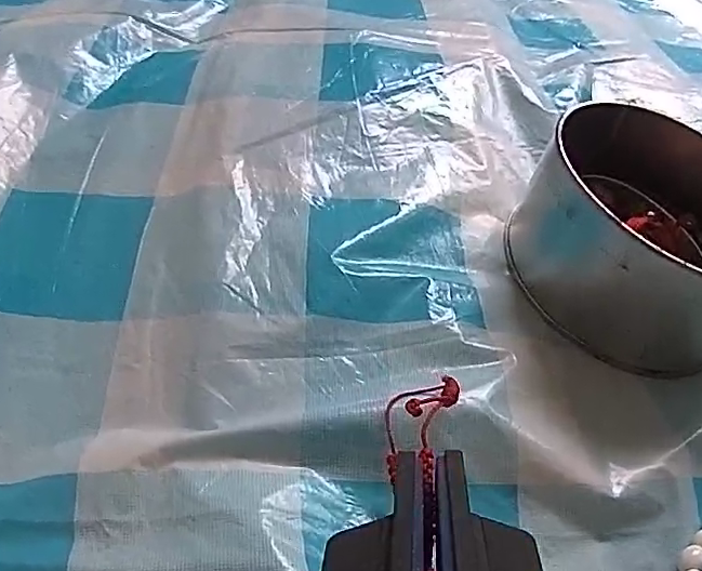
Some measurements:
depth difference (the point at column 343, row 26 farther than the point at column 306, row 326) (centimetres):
13
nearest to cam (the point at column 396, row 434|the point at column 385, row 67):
point at column 396, row 434
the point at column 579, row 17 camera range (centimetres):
41
